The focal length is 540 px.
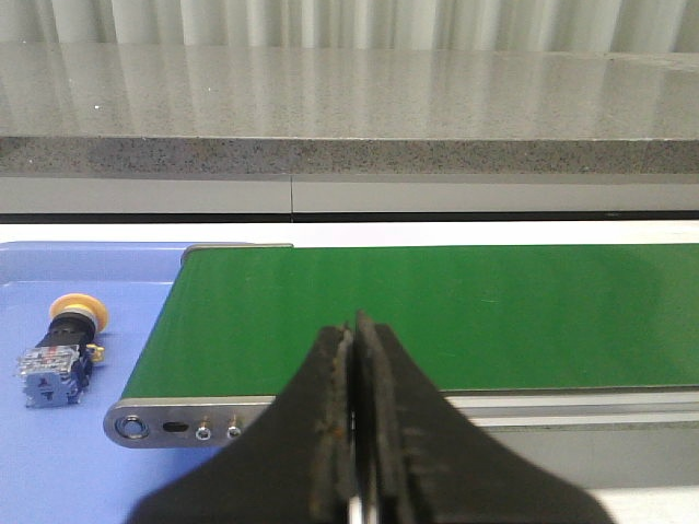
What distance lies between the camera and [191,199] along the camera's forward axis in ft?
1.912

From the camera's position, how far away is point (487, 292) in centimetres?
34.7

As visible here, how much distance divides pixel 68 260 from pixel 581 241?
1.590ft

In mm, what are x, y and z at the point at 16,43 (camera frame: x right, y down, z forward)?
(-637, -419, 1017)

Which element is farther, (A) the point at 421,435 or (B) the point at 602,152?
(B) the point at 602,152

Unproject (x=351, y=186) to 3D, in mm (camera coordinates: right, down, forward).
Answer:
(2, -83, 583)

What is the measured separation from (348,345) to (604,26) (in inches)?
47.09

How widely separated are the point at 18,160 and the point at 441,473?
60.5 cm

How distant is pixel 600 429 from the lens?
0.286 metres

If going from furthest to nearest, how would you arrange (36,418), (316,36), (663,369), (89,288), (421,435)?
(316,36), (89,288), (36,418), (663,369), (421,435)

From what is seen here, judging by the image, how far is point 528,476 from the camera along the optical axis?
0.212 ft

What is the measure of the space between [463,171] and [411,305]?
0.275 metres

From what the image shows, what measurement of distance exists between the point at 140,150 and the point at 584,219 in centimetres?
48.9

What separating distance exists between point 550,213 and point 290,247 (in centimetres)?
35.0

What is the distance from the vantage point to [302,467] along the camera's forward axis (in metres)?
0.066

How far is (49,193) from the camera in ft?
1.868

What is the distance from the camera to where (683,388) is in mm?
276

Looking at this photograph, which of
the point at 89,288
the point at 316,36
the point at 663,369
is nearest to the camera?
the point at 663,369

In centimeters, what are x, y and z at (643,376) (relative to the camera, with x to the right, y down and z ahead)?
(15.2, 5.9, 28.1)

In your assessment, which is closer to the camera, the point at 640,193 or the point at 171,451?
the point at 171,451

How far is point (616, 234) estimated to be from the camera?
22.03 inches

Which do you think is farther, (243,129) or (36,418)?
(243,129)

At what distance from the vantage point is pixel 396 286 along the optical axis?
352mm
